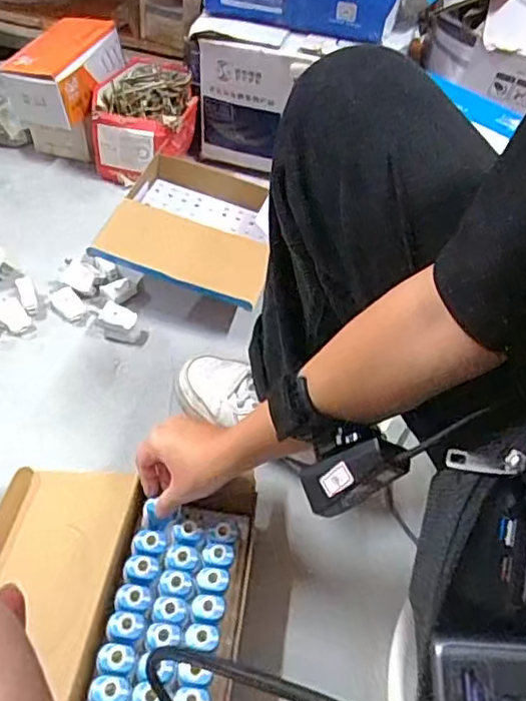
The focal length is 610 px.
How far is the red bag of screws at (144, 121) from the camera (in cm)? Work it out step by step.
Edge pixels: (132, 58), (132, 185)
Real size ≈ 20.6 cm
Size in pixels = 185 − 58 = 127 px
Distance = focal length × real size ÷ size in pixels = 610 × 20.6 ÷ 127 = 98.9 cm
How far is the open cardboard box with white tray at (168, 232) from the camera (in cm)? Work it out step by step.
Edge pixels: (97, 233), (262, 291)
Real size ≈ 24.3 cm
Size in pixels = √((262 − 97)² + (291 − 233)²) = 175 px
Distance = focal length × real size ÷ size in pixels = 610 × 24.3 ÷ 175 = 84.7 cm
